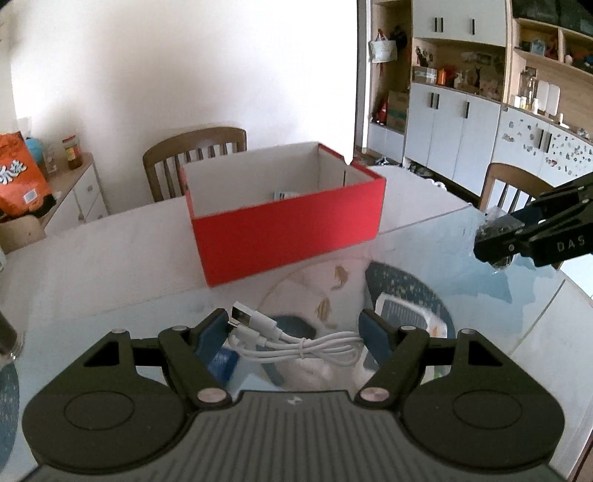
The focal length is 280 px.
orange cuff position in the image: not in view
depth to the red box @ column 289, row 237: 36.9 cm
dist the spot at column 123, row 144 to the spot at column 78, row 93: 33.3 cm
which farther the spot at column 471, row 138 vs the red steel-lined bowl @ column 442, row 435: can't see any red steel-lined bowl
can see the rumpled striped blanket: 0
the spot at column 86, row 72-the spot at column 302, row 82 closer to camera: the spot at column 86, row 72
